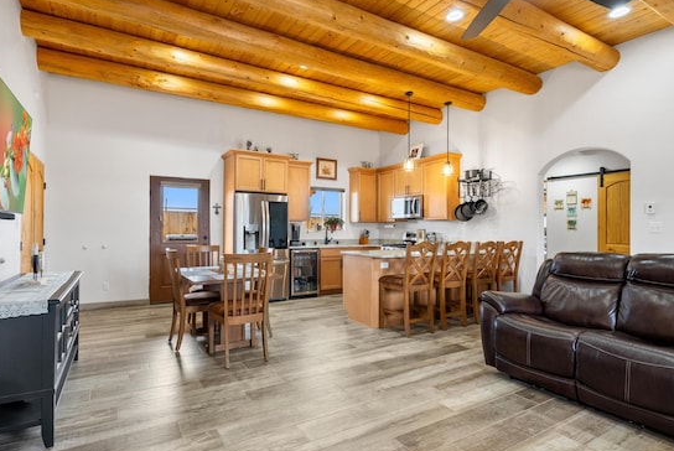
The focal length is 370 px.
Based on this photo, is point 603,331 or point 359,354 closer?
point 603,331

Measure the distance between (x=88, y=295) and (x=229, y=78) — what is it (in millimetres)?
3812

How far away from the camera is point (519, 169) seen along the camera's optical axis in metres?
5.66

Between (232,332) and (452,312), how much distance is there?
287cm

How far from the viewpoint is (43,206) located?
5.02m

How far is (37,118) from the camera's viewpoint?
14.3 ft

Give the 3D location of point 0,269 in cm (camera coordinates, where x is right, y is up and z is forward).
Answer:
(-266, -35, 285)

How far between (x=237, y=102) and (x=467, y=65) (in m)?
3.58

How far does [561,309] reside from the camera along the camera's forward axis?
10.6ft

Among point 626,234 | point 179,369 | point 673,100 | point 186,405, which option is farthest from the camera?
point 626,234

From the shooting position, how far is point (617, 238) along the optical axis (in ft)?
18.7

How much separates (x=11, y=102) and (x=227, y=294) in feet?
7.10

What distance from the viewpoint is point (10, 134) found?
2.61 metres

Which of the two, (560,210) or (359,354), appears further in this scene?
(560,210)

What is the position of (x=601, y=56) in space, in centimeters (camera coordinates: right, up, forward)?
(308, 197, 440)

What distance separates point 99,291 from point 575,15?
7015 mm

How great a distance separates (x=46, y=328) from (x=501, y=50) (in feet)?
17.6

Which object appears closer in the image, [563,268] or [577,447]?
[577,447]

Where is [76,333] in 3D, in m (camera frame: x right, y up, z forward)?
(-2.28, -0.95, 3.16)

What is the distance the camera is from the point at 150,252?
228 inches

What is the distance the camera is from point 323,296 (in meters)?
6.70

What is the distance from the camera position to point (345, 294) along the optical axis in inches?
202

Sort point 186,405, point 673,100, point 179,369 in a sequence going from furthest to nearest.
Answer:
point 673,100, point 179,369, point 186,405
